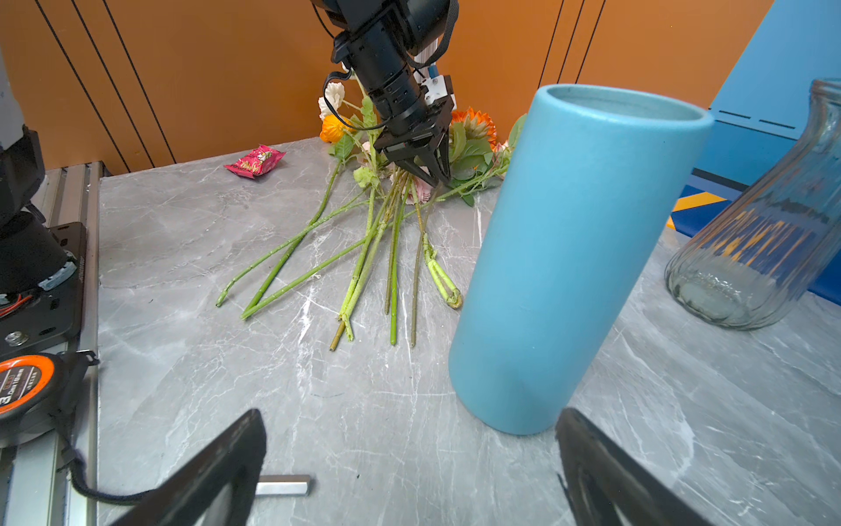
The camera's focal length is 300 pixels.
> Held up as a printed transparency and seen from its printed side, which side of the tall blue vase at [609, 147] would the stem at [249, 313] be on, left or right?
left
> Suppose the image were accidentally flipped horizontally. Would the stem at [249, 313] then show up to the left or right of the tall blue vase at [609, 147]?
right
